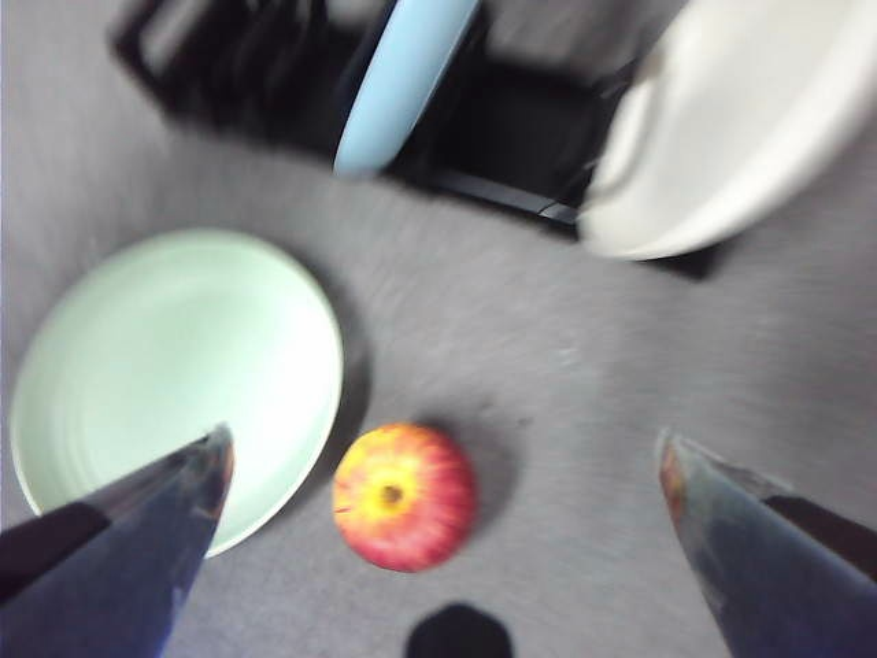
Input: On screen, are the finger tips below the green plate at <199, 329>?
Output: yes
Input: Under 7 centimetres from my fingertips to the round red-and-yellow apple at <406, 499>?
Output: no
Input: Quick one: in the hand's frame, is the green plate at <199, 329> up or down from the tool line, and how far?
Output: down 7.0 centimetres
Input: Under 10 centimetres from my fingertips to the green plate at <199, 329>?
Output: no
